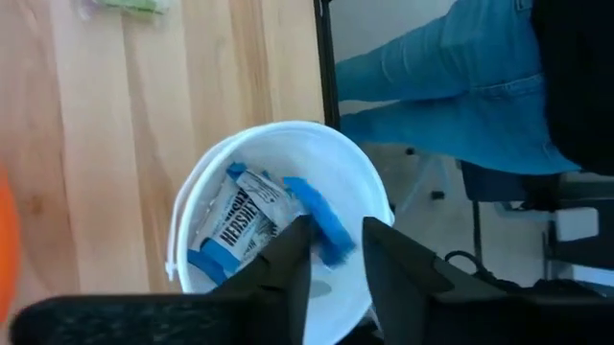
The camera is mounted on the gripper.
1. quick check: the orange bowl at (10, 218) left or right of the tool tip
Left.
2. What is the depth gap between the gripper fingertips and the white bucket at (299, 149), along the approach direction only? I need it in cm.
Around 12.7 centimeters.
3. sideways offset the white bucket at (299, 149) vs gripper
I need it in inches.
Left 0.7 inches.
